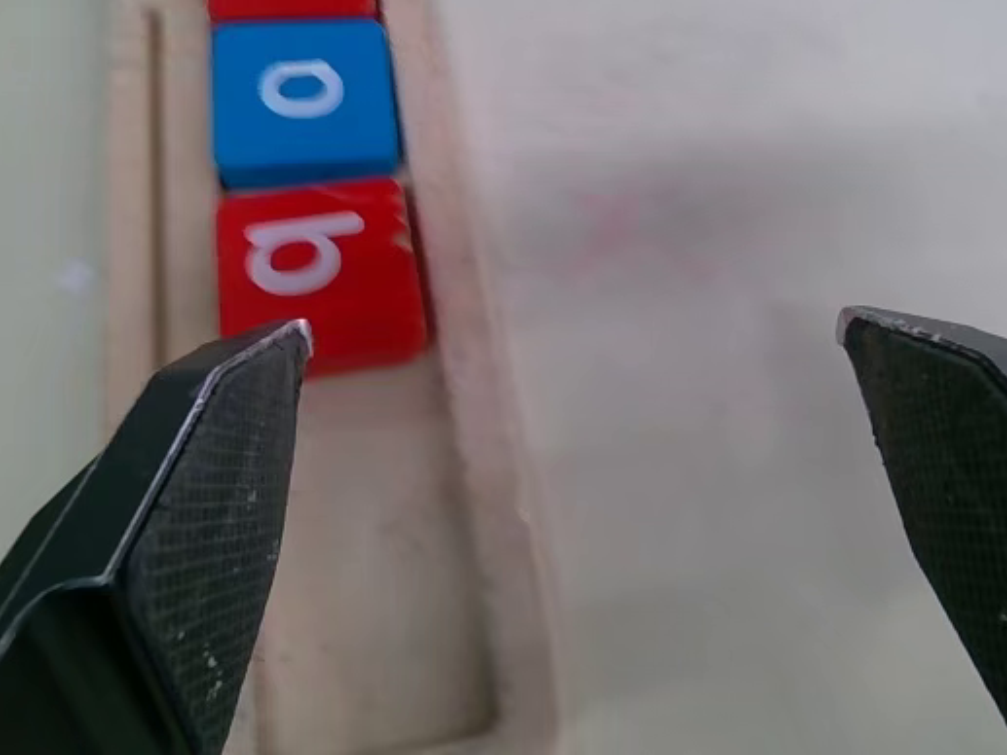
Estimate the distance from the camera to the wooden tray.
(a) 4 inches (b) 3 inches
Answer:
(a)
Could a parallel gripper set to 0.6 inches close around the blue block?
(a) Yes (b) No
Answer:
(b)
